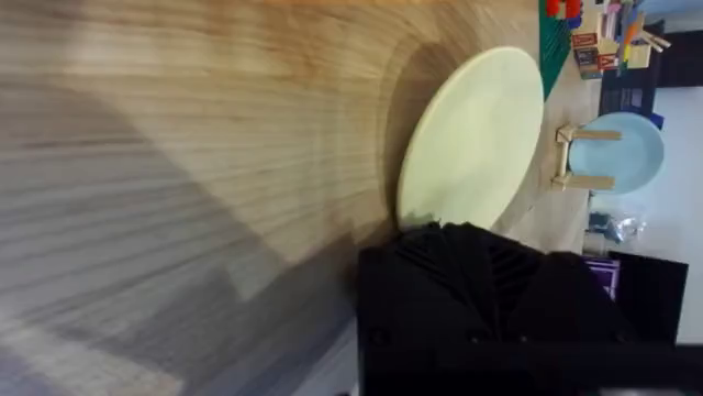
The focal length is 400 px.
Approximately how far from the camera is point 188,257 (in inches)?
4.07

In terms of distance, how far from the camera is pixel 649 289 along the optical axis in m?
2.07

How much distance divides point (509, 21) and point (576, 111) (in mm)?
441

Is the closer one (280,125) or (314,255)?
(280,125)

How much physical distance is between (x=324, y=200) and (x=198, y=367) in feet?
0.22

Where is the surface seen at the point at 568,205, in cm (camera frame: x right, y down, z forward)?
(39.9, 0.6, 72.6)

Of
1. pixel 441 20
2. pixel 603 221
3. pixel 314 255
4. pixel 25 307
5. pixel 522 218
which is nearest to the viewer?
pixel 25 307

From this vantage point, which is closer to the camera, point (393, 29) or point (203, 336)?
point (203, 336)

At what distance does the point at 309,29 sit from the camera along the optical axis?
130 mm

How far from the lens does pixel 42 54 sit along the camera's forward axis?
7.4cm

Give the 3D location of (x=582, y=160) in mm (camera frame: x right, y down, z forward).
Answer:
(344, -62, 588)

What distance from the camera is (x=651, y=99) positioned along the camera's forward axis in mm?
1727

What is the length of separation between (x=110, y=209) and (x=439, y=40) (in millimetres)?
181

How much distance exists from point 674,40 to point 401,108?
82.03 inches

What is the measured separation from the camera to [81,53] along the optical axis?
0.259 feet

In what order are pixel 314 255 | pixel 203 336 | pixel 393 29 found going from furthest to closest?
pixel 393 29 → pixel 314 255 → pixel 203 336

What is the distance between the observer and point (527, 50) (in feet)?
1.18

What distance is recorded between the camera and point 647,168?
0.55 meters

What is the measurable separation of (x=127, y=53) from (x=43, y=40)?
1.5 centimetres

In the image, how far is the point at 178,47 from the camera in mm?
95

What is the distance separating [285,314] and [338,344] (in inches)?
1.58

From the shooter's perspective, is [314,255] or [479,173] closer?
[314,255]

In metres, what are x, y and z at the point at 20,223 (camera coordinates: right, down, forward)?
(-0.061, 0.004, 0.074)
